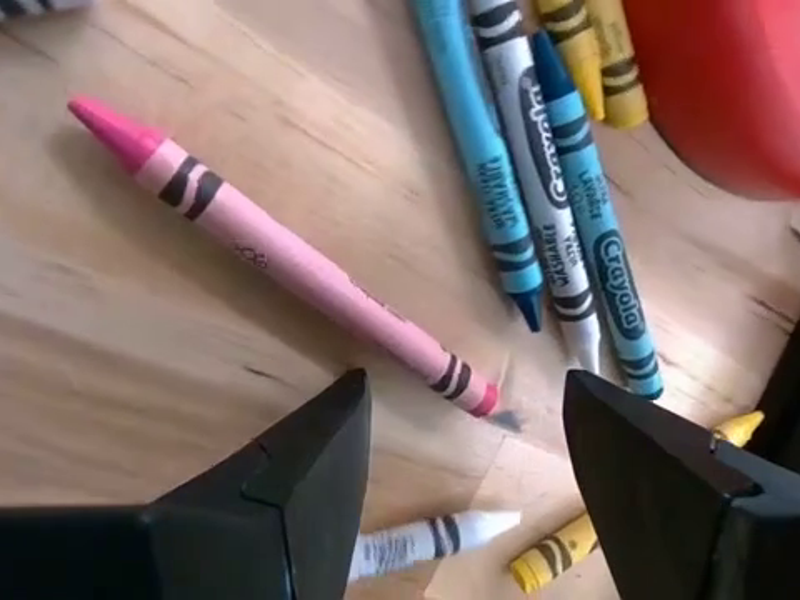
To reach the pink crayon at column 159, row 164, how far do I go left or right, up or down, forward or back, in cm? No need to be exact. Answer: 5 centimetres left, then 5 centimetres up, then 1 centimetre back
